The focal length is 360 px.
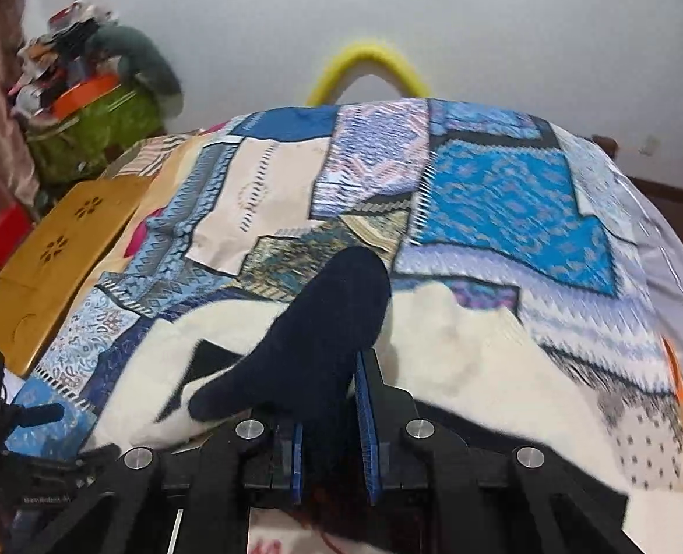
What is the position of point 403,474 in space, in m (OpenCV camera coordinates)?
(0.014, 0.043, 0.069)

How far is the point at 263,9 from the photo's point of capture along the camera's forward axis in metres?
1.065

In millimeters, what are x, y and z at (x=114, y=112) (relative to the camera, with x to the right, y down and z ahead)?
(-932, -682, 1150)

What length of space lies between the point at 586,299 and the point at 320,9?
128.5cm

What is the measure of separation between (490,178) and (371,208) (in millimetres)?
185

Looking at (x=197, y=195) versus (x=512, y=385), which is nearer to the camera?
(x=512, y=385)

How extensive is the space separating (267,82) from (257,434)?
150.8cm

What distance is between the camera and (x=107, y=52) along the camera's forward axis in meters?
1.018

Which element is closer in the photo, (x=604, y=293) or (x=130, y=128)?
(x=604, y=293)

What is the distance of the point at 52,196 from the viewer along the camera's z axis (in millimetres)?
1309

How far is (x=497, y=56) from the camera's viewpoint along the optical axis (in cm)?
104.8

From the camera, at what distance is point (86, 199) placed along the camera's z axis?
2.256 feet

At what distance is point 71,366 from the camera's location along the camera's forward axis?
0.322 m

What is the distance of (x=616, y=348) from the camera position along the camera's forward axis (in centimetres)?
27.9

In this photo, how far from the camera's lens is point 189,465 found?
0.069 meters

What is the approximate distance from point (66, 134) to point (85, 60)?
0.325 m

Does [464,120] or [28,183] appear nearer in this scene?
[464,120]
